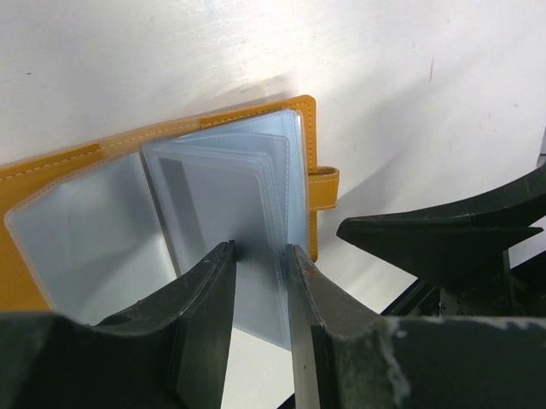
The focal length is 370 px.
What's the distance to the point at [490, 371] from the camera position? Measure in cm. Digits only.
3.0
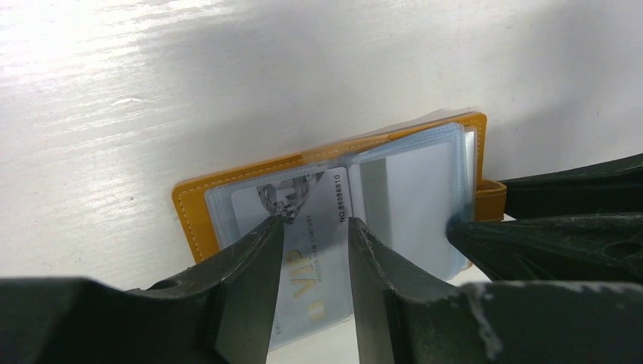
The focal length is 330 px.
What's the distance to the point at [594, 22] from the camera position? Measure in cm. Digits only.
18.3
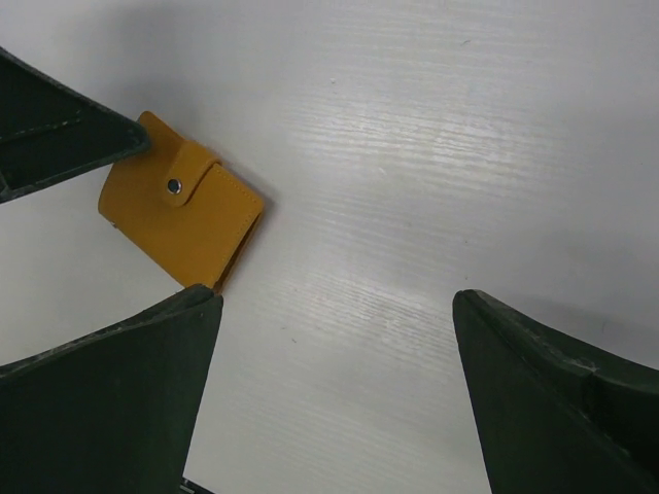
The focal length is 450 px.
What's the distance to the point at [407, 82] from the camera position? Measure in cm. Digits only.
23.3
